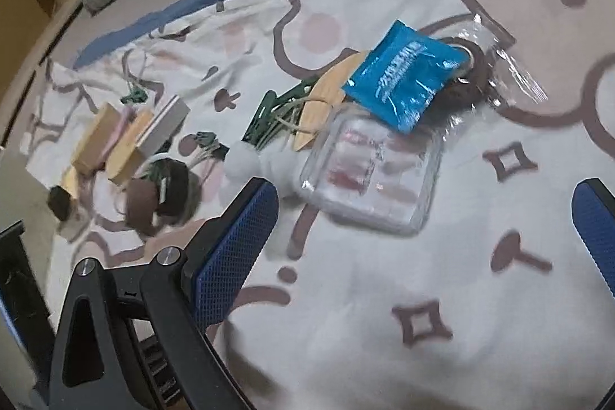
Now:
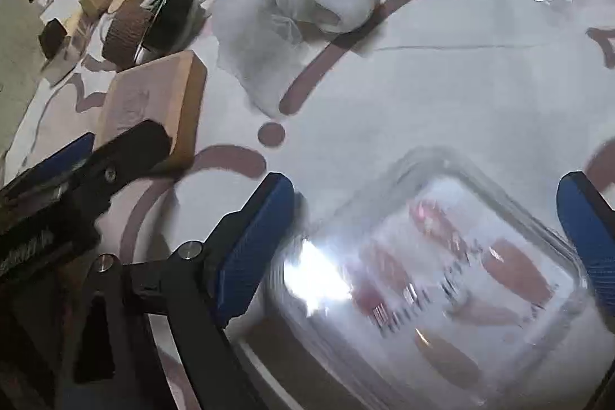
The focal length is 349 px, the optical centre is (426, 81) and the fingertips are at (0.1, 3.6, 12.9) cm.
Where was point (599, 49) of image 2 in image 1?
[492, 168]
